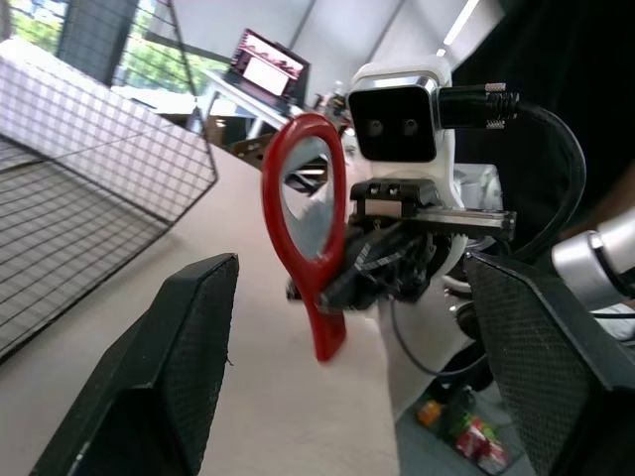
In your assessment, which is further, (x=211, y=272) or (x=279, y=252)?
(x=279, y=252)

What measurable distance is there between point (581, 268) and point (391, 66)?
0.837 feet

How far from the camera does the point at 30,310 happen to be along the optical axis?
23.6 centimetres

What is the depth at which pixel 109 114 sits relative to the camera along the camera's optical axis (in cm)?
54.3

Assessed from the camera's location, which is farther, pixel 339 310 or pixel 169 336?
pixel 339 310

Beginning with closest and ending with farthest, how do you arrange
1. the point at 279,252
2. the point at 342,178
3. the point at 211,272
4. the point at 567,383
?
the point at 567,383 < the point at 211,272 < the point at 279,252 < the point at 342,178

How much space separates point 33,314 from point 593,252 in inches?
16.06

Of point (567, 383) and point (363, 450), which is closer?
point (567, 383)

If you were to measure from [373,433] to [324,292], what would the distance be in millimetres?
218

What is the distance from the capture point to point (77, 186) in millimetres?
372

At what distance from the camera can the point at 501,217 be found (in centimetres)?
16.5

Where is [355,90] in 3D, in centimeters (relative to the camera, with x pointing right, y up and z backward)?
(1.8, 7.0, -18.3)

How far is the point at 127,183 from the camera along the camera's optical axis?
0.42 metres

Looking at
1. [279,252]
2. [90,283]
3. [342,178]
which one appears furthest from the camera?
[90,283]

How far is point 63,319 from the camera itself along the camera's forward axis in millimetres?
243

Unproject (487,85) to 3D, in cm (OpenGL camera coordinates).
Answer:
(7.5, 6.8, -17.0)

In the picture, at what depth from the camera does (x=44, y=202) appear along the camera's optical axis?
330 mm

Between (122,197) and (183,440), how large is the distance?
378mm

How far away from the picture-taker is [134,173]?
0.44m

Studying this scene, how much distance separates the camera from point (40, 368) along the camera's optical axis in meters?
0.21

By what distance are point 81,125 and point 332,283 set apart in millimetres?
477

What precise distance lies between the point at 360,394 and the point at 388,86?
0.827ft

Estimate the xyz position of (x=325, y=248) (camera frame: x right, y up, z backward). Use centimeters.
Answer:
(0.3, -0.3, -13.7)
